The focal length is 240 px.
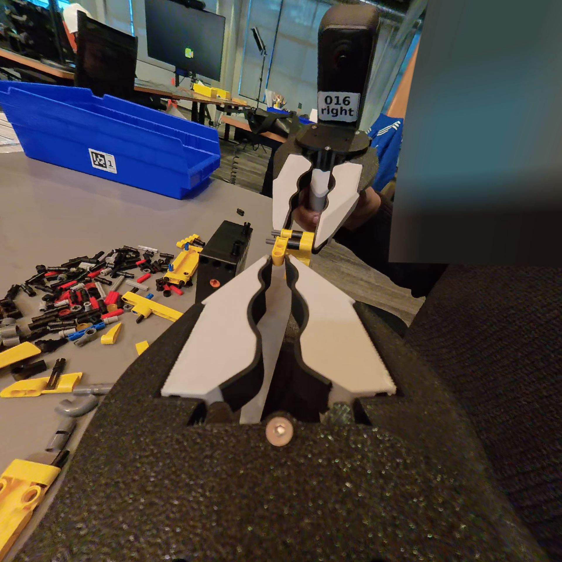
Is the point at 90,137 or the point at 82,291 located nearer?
the point at 82,291

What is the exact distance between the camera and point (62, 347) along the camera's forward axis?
18.1 cm

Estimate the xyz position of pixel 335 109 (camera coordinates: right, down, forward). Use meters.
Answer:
(0.053, -0.167, 0.230)

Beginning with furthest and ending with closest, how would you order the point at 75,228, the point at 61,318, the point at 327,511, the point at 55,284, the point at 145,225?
1. the point at 145,225
2. the point at 75,228
3. the point at 55,284
4. the point at 61,318
5. the point at 327,511

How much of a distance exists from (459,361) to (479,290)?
0.067 m

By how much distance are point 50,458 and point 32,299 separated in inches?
5.57

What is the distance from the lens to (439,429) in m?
0.056

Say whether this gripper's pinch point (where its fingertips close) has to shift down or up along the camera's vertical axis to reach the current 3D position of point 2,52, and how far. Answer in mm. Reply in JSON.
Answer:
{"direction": "up", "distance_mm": 1436}

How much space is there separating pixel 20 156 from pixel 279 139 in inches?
51.89

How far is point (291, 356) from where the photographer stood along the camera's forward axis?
0.803ft

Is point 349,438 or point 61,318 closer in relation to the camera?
point 349,438

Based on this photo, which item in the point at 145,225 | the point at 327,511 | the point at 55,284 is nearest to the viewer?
the point at 327,511

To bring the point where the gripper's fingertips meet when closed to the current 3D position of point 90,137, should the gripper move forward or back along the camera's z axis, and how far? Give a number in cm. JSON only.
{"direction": "forward", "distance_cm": 22.2}

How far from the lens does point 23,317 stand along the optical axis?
0.190 meters

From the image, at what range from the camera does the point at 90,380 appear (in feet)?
0.552

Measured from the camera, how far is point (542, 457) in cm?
12.6

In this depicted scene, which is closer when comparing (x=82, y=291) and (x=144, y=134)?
(x=82, y=291)

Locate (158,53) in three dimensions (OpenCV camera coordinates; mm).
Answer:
(-2354, -4383, 4541)

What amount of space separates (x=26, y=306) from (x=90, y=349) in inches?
2.92

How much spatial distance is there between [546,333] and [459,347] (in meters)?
0.057

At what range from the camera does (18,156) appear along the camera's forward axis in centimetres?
39.8

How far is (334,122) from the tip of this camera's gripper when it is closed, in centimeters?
18.3

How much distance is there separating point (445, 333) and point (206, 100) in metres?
3.847

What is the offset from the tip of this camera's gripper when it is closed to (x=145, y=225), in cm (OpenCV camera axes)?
(-19.6, -6.6, 18.9)

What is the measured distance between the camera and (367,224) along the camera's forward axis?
315 millimetres

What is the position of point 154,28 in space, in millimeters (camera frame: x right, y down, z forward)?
(-2323, -4649, 4337)

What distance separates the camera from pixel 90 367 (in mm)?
175
